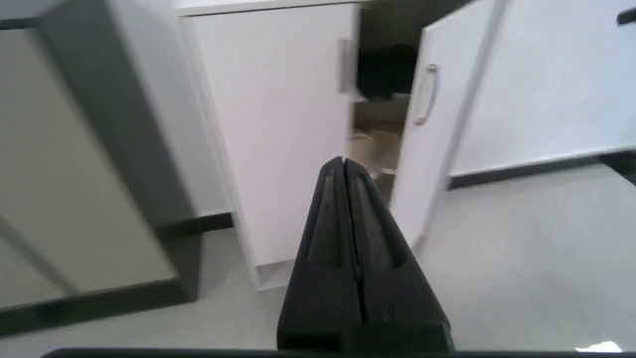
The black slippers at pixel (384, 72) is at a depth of 76 cm.
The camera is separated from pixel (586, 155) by 139 cm.
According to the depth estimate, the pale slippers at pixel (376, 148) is 92 cm from the camera.
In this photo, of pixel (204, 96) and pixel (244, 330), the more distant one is pixel (244, 330).
